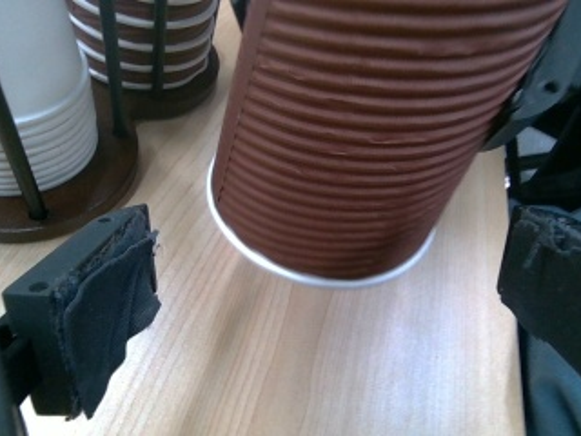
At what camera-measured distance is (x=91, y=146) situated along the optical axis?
7.93 inches

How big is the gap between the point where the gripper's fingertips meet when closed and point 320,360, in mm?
106

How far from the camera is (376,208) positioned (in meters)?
0.102

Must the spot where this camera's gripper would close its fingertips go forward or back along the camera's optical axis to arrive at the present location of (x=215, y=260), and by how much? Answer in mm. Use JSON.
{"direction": "forward", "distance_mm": 95}

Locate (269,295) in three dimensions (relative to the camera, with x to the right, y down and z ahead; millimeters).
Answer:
(-11, 40, 205)

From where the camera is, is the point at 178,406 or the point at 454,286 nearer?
the point at 178,406

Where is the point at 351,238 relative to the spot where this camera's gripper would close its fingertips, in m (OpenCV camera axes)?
(0.008, 0.004, -0.002)

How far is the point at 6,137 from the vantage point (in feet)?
0.447

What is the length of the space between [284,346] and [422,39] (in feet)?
0.507

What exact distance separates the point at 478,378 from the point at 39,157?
0.243 m

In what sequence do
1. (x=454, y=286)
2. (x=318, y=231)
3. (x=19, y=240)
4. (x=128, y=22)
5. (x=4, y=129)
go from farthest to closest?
1. (x=454, y=286)
2. (x=128, y=22)
3. (x=19, y=240)
4. (x=4, y=129)
5. (x=318, y=231)

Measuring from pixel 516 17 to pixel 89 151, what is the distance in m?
0.192

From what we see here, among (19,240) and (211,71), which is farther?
(211,71)

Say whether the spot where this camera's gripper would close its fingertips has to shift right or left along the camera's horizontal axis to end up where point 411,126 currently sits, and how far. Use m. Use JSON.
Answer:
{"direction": "right", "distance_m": 0.018}

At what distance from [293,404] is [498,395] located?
0.375ft

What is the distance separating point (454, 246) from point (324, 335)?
0.382ft

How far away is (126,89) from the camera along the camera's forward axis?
0.239 metres

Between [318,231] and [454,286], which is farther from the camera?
[454,286]

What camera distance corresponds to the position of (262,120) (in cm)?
9.3

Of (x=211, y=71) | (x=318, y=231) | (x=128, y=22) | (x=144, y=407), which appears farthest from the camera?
(x=211, y=71)

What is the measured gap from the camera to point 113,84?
192 mm

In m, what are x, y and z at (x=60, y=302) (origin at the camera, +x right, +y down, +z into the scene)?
(-0.036, 0.013, 0.061)

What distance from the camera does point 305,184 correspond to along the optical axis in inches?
3.90

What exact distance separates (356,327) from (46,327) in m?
0.170

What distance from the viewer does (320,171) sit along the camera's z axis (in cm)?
9.6

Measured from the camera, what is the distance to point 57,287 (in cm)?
6.1

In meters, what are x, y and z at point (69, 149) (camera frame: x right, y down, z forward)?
(-0.104, -0.032, 0.184)
